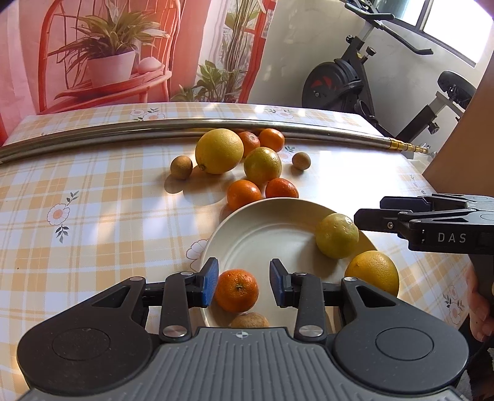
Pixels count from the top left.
The estimated width of the large yellow fruit at pixel 220,148 is 58 mm.
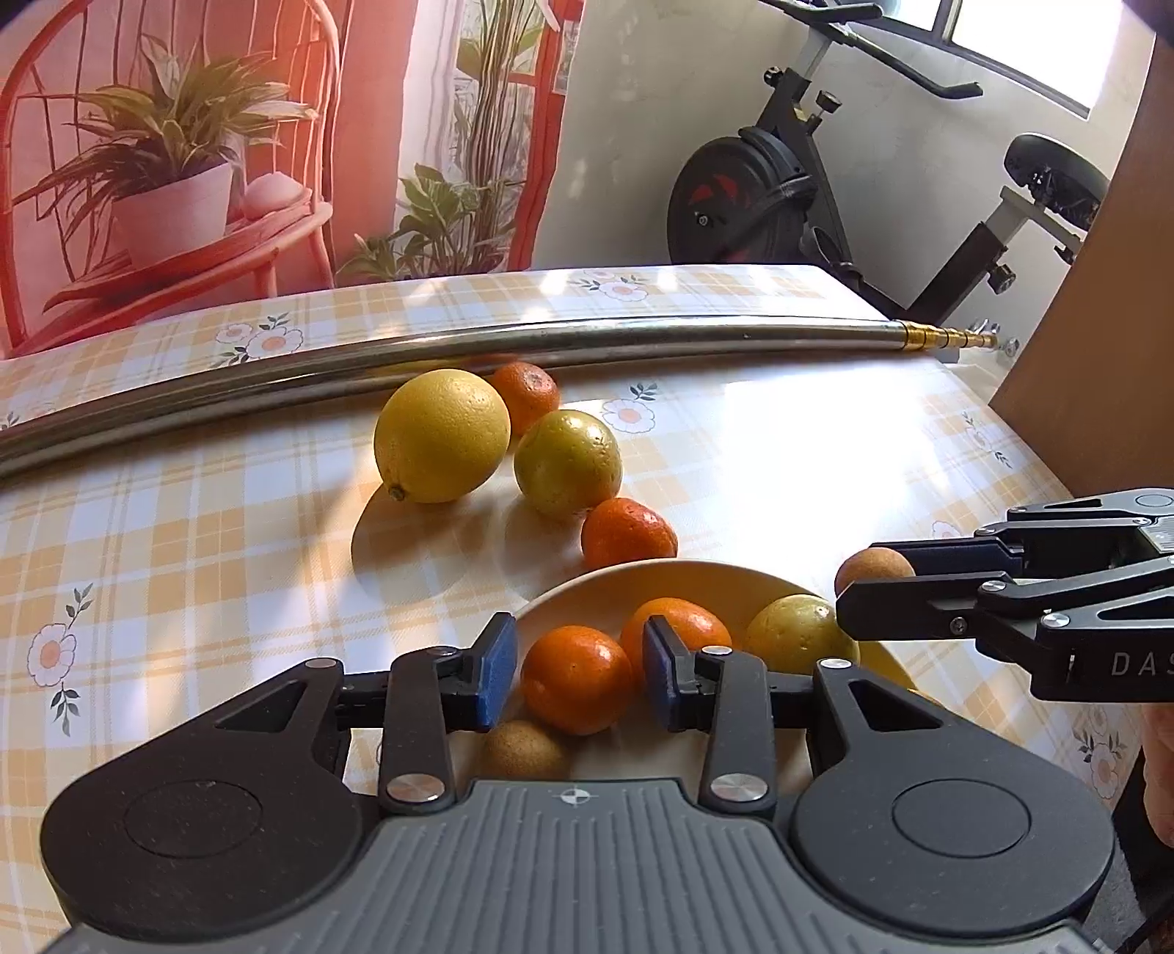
The estimated width of the lemon at pixel 442,432 is 56 mm.
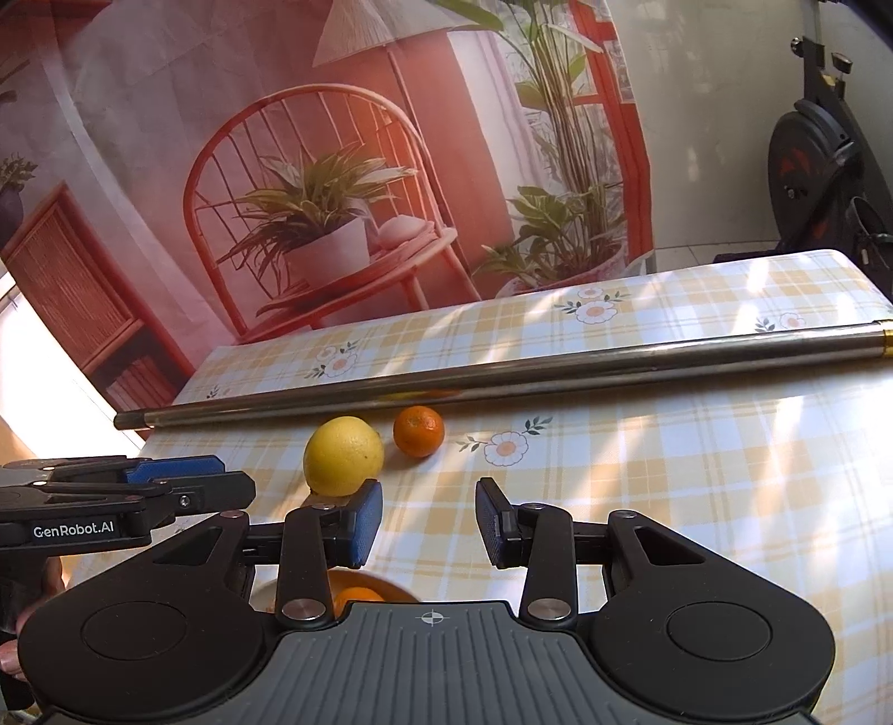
The estimated width of the green-yellow fruit at pixel 345,452 is 57 mm.
